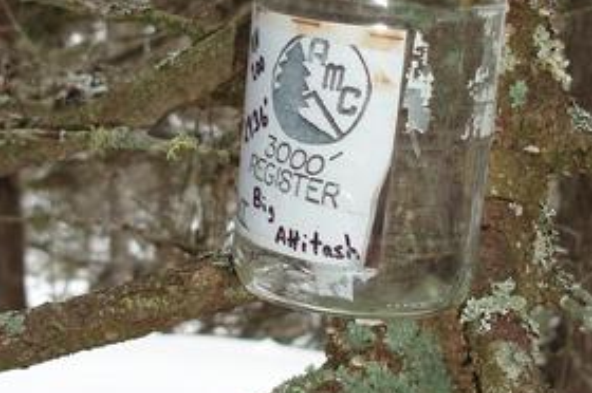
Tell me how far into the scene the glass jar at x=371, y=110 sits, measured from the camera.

Close to 63.6 centimetres.

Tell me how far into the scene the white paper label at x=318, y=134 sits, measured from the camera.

Close to 64.7 centimetres.

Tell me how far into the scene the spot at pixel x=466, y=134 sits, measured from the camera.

Close to 68.7 centimetres.

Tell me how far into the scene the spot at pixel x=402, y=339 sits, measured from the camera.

Close to 74.0 centimetres.

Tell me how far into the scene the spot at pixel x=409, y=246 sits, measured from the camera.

Close to 70.6 centimetres.

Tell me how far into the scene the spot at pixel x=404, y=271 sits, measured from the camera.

Close to 70.3 centimetres.

